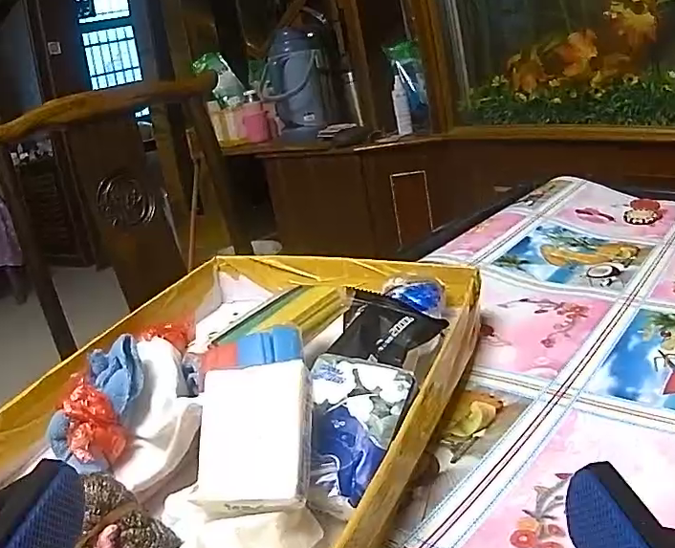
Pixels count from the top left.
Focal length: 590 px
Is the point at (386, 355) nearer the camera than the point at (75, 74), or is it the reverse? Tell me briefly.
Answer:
the point at (386, 355)
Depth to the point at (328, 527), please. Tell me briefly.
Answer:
0.8 ft.
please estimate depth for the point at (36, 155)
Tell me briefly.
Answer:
About 13.0 ft.
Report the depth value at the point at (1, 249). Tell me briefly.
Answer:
I'd say 10.6 ft.
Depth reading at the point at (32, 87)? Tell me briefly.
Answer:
Estimated at 12.7 ft.
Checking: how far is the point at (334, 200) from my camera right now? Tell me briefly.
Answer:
It's roughly 5.7 ft from the lens.
